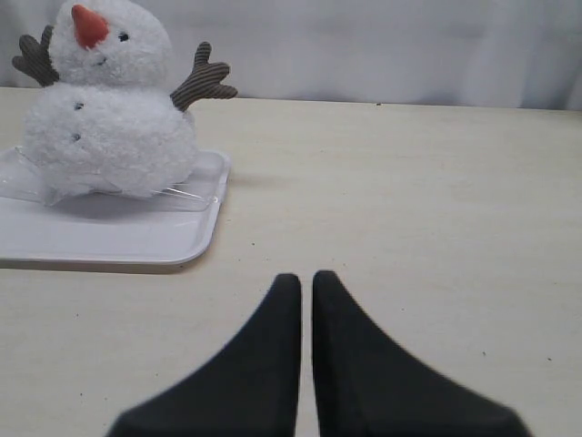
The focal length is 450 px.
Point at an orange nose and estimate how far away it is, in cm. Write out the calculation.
Pixel: (92, 31)
Endpoints: (76, 27), (106, 22)
Apparent size = √((106 - 76)² + (27 - 22)²) = 30 px
Real size ≈ 2.5 cm
Distance from the camera = focal length × real size / apparent size = 450 × 2.5 / 30 = 37.5 cm
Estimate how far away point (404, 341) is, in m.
0.336
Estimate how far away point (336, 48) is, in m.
0.678
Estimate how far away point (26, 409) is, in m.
0.280
